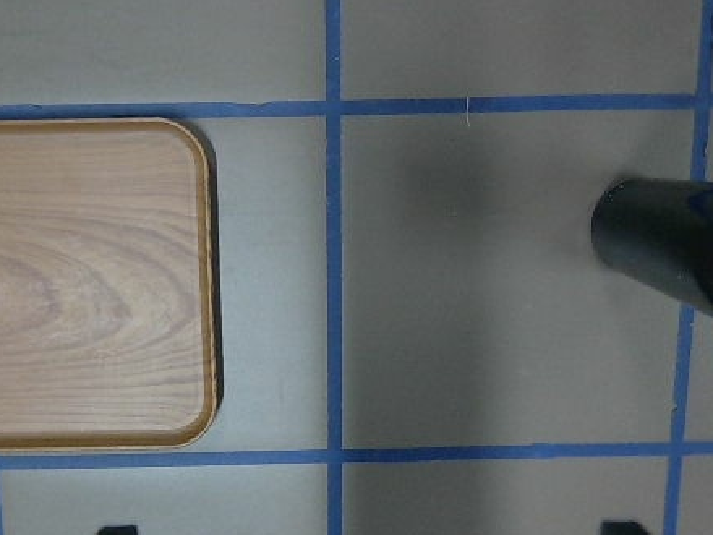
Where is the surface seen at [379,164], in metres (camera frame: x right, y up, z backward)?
(0.015, 0.068, -0.498)

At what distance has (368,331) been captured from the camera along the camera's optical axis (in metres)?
0.517

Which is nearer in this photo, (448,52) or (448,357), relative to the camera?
(448,52)

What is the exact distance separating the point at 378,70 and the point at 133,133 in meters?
0.164

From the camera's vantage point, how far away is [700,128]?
51.0 centimetres

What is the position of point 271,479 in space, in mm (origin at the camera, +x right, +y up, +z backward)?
(-61, -150, -530)

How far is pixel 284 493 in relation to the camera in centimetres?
53.3

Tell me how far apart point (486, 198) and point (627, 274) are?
0.100 metres

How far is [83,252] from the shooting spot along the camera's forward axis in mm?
491

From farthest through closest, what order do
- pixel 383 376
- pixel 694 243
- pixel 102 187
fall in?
pixel 383 376, pixel 102 187, pixel 694 243

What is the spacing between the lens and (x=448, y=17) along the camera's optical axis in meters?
0.485

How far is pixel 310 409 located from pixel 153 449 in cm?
11.3

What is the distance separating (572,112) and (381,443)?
259 mm

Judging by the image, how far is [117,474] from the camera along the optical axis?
521 millimetres

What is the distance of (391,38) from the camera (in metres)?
0.484

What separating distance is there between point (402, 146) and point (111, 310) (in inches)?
8.85

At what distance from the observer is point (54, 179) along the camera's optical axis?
1.581 feet

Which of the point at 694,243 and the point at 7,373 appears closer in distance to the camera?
the point at 694,243

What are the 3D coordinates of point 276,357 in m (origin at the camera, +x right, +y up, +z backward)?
(-0.055, -0.062, -0.515)

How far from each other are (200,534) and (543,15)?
425 millimetres

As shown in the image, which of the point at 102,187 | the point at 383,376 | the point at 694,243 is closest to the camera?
the point at 694,243

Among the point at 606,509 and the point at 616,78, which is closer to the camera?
the point at 616,78

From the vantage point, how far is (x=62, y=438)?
1.681 feet
